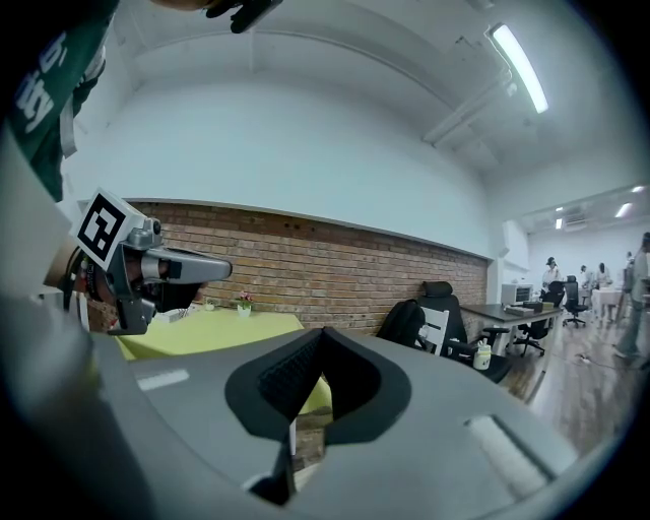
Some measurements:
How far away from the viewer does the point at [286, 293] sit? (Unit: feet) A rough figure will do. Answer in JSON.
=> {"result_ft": 3}
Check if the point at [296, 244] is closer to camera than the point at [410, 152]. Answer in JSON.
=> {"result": true}
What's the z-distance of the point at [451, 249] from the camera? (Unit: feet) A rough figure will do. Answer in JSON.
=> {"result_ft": 5}
